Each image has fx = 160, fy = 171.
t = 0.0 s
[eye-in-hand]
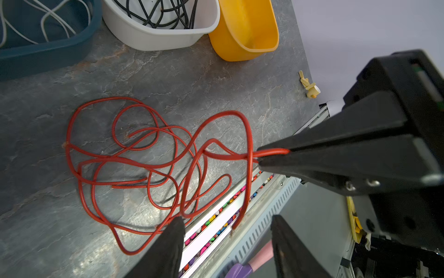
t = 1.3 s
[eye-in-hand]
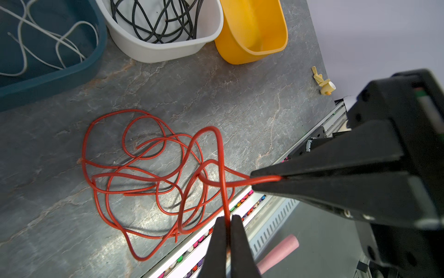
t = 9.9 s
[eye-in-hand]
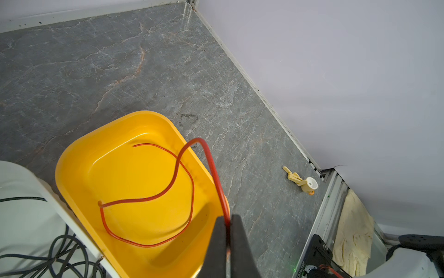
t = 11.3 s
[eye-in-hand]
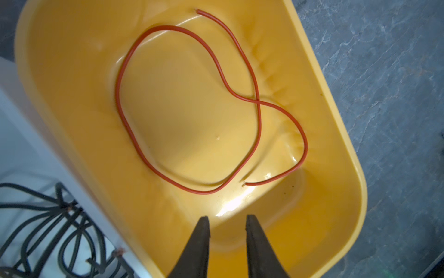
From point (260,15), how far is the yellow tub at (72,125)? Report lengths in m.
Around 0.150 m.
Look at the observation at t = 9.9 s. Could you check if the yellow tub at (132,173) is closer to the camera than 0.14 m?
No.
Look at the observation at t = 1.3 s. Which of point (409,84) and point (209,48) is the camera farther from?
Point (209,48).
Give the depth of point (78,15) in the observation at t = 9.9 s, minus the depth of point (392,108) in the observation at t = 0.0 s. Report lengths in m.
0.258 m.
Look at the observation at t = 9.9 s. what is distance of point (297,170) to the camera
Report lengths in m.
Around 0.458 m.
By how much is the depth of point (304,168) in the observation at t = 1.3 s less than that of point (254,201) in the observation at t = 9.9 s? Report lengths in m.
0.279 m.
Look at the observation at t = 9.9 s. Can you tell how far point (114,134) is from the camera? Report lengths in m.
Around 0.256 m.
